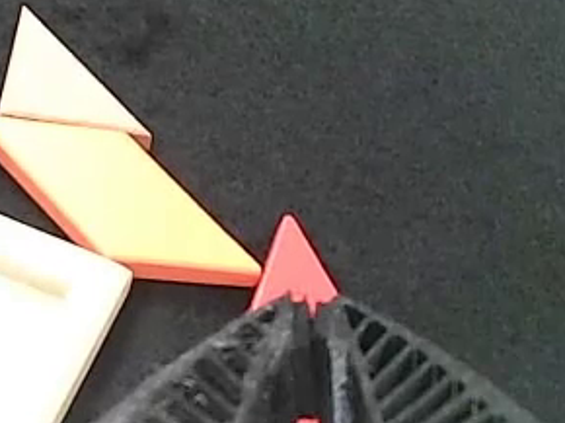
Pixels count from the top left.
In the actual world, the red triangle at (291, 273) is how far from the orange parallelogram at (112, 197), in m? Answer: 0.045
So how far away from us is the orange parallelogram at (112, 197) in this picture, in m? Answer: 0.210
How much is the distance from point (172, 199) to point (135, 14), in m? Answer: 0.057
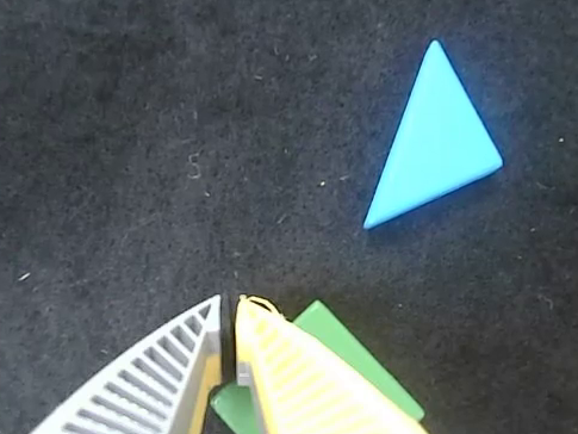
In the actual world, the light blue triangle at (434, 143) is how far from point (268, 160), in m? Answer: 0.039
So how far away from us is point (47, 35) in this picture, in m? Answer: 0.140
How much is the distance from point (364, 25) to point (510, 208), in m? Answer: 0.057
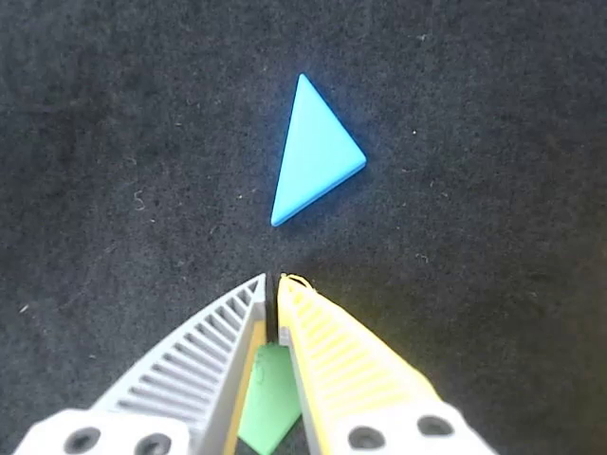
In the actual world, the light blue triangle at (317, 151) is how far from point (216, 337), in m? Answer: 0.060
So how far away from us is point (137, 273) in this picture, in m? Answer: 0.137
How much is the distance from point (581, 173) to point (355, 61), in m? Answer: 0.076
